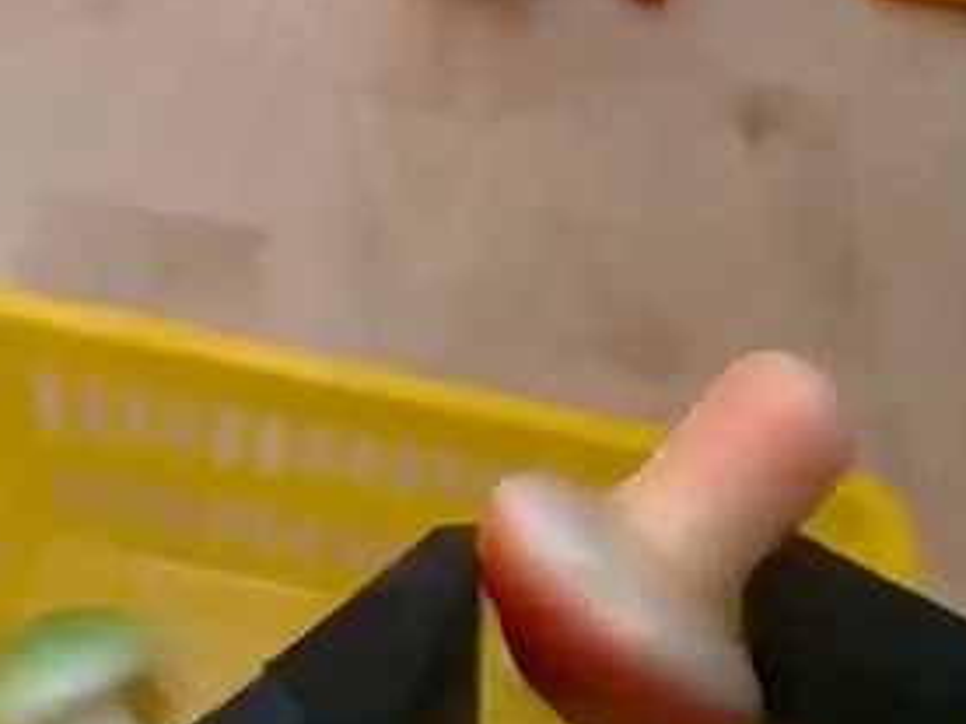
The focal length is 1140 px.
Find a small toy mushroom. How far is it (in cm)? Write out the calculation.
Position in the image: (642, 557)
Opposite edges: (515, 661), (815, 509)
Apparent size = √((815 − 515)² + (661 − 509)²) = 336 px
True size ≈ 3.0 cm
Depth = focal length × true size ÷ apparent size = 1140 × 3.0 ÷ 336 = 10.2 cm
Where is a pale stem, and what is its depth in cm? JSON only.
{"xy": [740, 445], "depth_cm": 10.1}
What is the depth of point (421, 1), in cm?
29.6
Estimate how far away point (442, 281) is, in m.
0.250
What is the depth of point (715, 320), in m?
0.260
